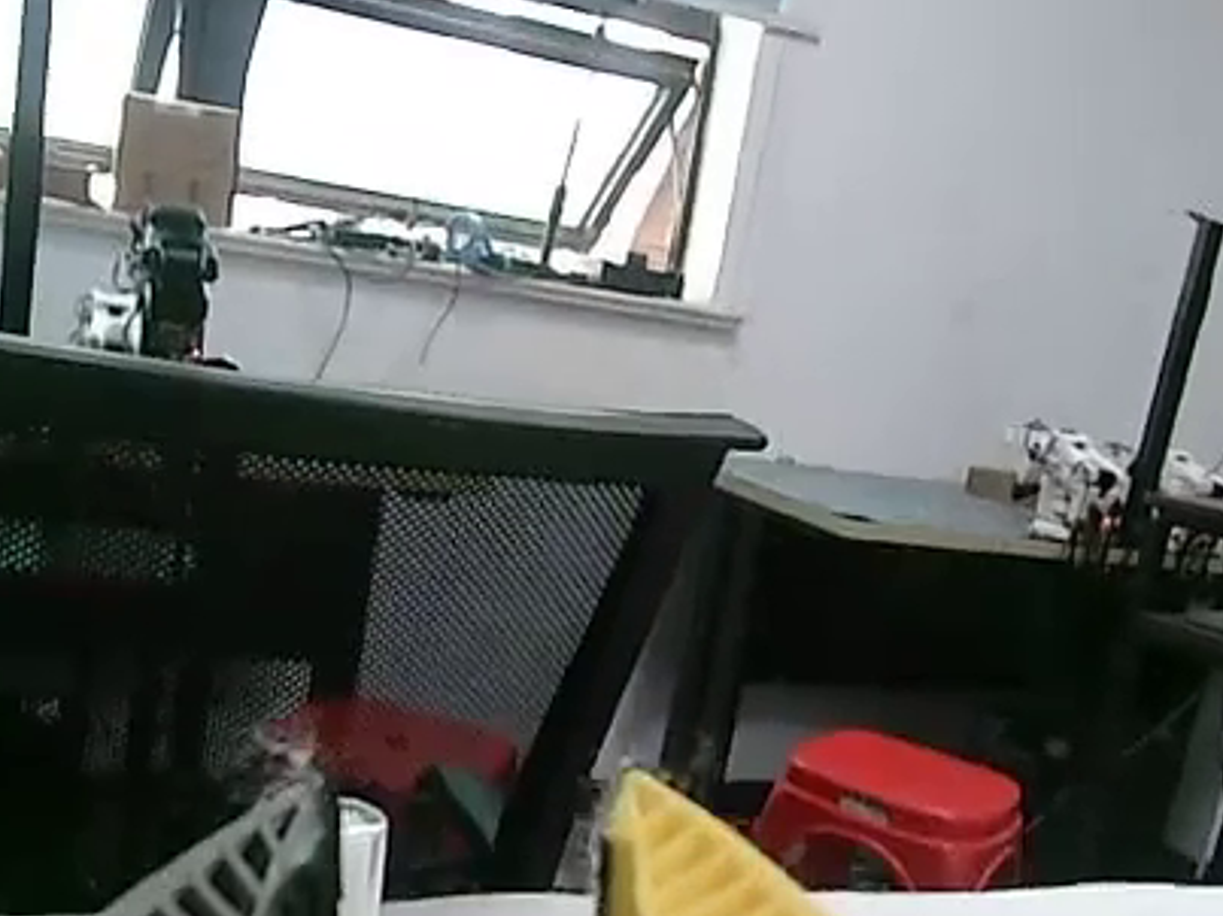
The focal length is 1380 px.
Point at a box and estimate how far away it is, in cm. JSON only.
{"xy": [174, 147], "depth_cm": 181.5}
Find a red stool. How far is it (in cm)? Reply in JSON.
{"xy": [875, 811], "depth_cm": 158.8}
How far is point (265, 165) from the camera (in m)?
2.063
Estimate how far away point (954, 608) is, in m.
2.162
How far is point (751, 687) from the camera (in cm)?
211.5
